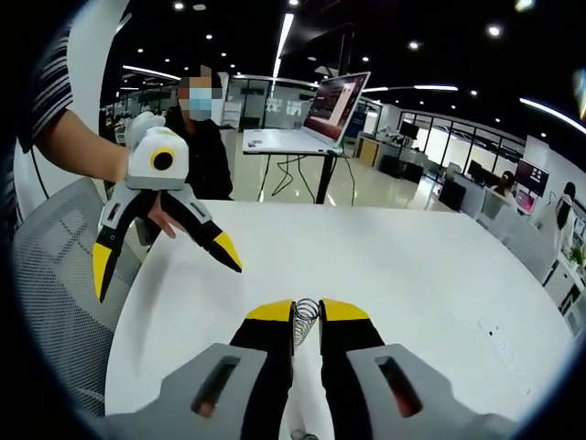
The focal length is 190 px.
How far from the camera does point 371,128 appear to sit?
5050mm

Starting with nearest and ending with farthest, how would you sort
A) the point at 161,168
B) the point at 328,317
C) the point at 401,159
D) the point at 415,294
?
the point at 328,317
the point at 161,168
the point at 415,294
the point at 401,159

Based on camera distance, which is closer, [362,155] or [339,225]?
[339,225]

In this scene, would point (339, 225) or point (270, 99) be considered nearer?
point (339, 225)

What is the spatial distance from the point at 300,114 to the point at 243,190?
3.668 metres

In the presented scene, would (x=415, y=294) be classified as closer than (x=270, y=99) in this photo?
Yes

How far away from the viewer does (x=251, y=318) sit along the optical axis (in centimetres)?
8.1

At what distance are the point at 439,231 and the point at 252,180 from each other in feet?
8.190

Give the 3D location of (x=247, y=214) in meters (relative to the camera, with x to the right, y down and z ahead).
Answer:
(-0.122, -0.007, 0.434)

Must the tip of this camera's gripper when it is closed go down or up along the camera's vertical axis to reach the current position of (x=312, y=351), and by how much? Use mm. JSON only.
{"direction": "down", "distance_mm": 93}

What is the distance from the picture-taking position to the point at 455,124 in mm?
3542

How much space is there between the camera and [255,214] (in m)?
0.443

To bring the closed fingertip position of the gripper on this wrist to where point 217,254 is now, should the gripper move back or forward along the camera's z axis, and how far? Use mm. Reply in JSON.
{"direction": "forward", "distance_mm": 76}

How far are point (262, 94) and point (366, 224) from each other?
5468mm

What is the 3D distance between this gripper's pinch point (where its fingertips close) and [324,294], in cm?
15.3

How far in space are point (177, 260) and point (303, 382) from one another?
26.1cm

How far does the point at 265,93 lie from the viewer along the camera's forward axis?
4.553m

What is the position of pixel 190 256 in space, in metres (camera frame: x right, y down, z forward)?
(-0.186, 0.065, 0.286)

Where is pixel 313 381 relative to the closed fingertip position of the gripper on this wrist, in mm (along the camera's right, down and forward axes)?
(9, 111, 24)

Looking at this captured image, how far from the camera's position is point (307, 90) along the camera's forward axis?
15.111 feet

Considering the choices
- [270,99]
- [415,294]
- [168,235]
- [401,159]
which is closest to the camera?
[168,235]

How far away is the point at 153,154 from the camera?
0.474ft

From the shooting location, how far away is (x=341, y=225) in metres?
0.452

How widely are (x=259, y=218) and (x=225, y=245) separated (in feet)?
0.733

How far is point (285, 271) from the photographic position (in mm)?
298

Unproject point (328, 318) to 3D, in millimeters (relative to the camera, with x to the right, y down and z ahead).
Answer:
(13, 48, 82)

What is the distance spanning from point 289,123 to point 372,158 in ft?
8.009
